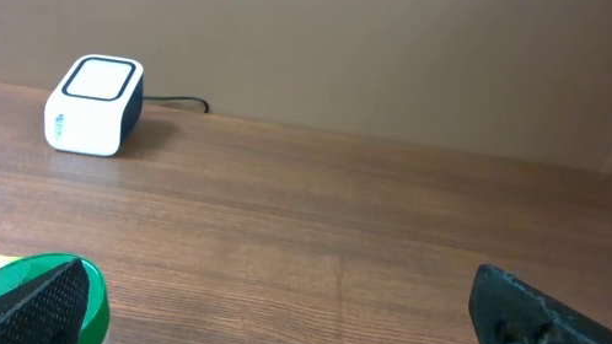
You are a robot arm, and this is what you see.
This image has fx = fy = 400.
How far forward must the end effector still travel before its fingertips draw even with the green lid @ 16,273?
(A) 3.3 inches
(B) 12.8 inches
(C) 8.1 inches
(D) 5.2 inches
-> (A)
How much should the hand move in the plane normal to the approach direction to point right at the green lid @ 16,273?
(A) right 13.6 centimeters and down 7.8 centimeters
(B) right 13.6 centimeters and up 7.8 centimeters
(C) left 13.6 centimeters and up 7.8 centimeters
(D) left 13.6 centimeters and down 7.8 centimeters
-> (D)
